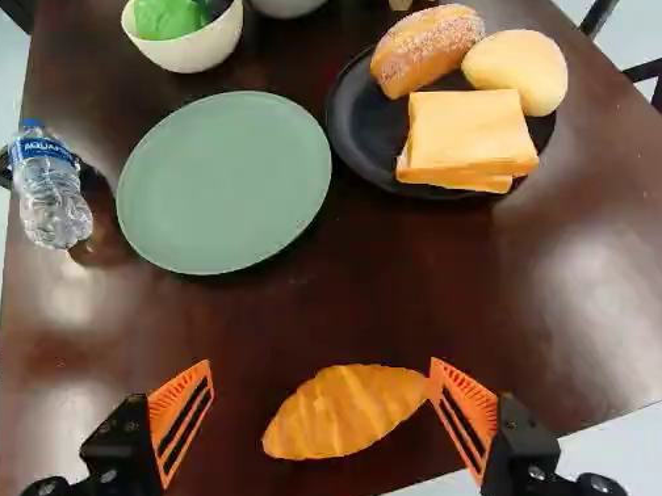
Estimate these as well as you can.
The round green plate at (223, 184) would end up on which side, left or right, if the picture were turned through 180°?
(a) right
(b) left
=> a
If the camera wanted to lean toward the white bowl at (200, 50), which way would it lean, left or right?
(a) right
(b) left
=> b
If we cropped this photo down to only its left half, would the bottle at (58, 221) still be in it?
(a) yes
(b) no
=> a
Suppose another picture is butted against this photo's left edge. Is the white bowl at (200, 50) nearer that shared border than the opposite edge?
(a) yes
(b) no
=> a
